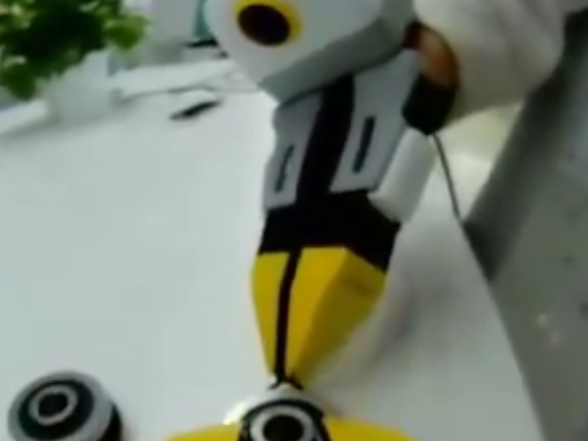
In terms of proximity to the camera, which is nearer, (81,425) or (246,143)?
(81,425)

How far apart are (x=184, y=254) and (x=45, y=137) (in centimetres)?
54.6

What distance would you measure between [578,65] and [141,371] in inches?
12.16

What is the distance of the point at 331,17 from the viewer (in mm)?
148

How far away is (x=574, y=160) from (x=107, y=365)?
0.276 metres

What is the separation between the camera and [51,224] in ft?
1.021

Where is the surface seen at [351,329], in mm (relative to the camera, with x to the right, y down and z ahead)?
(21, 40, 154)

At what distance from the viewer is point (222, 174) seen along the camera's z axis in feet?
1.289

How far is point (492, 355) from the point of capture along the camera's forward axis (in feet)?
0.563

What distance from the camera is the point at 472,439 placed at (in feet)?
0.434

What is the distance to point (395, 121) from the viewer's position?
0.151 m

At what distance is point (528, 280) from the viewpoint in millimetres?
229

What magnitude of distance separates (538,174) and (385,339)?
0.514 ft

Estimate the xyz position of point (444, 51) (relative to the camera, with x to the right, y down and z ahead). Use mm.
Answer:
(76, -85, 195)

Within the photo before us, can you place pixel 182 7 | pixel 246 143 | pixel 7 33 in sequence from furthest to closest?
1. pixel 182 7
2. pixel 7 33
3. pixel 246 143

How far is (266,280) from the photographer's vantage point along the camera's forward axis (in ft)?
0.547

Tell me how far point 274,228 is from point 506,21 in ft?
0.568

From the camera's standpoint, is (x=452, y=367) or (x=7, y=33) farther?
(x=7, y=33)

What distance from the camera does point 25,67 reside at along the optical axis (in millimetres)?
638

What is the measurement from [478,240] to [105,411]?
26.0cm

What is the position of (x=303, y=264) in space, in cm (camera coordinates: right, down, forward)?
(0.3, 1.6, 15.5)

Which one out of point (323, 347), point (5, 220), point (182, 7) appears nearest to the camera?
point (323, 347)

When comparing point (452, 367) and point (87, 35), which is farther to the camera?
point (87, 35)
